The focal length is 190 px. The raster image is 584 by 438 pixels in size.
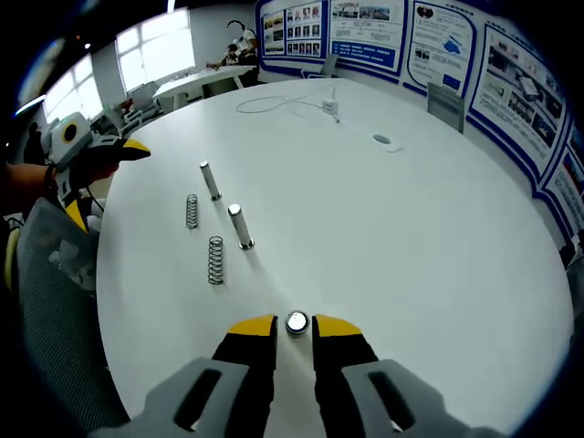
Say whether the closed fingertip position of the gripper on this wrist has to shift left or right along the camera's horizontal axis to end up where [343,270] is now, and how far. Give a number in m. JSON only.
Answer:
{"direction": "right", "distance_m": 0.045}

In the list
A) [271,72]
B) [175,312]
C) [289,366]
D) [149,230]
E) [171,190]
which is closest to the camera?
[289,366]

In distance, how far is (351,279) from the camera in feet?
0.594

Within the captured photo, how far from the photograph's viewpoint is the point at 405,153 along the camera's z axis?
334 millimetres

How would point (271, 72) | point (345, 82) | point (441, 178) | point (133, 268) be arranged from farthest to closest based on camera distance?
point (271, 72), point (345, 82), point (441, 178), point (133, 268)

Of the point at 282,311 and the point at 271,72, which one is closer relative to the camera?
the point at 282,311

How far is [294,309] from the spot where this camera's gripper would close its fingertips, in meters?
0.041

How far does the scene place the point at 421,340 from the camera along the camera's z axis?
0.445ft

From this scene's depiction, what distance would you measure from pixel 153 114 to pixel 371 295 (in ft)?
10.656

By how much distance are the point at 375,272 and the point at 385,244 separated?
0.131 feet

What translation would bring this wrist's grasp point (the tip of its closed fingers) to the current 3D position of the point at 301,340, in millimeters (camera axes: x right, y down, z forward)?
(1, 38, 20)

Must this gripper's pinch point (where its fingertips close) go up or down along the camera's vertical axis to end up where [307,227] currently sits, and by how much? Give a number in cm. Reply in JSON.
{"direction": "up", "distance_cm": 6.0}

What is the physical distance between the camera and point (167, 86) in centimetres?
161.0

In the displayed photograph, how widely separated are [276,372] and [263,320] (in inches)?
3.25

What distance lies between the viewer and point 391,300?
16.5 cm

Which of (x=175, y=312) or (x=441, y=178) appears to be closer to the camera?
(x=175, y=312)

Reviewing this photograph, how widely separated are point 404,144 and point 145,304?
1.774 ft

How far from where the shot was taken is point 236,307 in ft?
0.534

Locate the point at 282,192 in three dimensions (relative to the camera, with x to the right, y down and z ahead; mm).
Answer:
(-17, -44, 254)

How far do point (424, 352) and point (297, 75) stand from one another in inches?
147.49

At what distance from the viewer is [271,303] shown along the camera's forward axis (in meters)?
0.167

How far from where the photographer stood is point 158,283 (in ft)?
0.561

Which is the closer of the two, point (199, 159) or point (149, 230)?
point (149, 230)

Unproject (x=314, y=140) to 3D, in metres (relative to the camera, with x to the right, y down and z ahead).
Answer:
(0.036, -0.163, 0.343)

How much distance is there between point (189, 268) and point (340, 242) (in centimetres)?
17.0

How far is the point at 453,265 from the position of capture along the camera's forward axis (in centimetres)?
18.3

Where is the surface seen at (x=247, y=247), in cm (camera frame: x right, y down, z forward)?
(-5.1, 2.3, 20.0)
